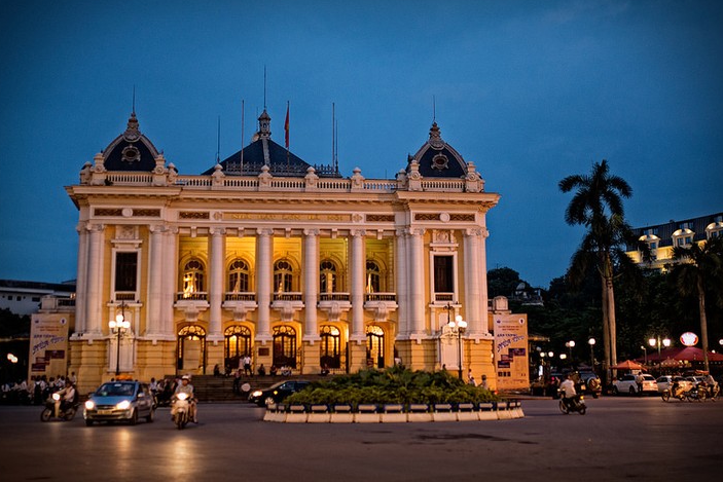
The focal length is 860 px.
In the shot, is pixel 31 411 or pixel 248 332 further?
pixel 248 332

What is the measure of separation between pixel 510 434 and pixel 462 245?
117 ft

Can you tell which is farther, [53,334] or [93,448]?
[53,334]

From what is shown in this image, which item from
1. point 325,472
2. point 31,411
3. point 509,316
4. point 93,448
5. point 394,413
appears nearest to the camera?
point 325,472

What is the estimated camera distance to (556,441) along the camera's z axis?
19.3 metres

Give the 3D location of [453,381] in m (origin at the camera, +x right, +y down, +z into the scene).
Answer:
(3.17, 4.88, 29.67)

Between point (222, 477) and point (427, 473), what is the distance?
329 cm

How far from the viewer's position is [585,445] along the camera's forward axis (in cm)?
1811

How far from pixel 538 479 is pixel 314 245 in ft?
142

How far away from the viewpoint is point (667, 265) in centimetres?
7937

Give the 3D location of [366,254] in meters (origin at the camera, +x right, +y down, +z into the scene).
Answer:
(0.36, 0.94, 60.03)

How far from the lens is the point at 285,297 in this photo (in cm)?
5603

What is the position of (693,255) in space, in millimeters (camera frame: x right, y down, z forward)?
(22243, 964, 57387)

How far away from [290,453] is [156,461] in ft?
9.02

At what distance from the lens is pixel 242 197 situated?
54980 millimetres

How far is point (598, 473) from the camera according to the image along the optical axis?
13.7 m

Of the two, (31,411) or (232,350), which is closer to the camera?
(31,411)

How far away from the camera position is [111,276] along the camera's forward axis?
53.4 meters

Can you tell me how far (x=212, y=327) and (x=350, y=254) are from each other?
10.1m

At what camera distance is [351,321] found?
56.0 m

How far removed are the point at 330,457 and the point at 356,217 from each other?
4052 centimetres

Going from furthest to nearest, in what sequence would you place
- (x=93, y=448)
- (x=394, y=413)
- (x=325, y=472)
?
(x=394, y=413) → (x=93, y=448) → (x=325, y=472)

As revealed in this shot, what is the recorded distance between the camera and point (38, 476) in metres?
13.7
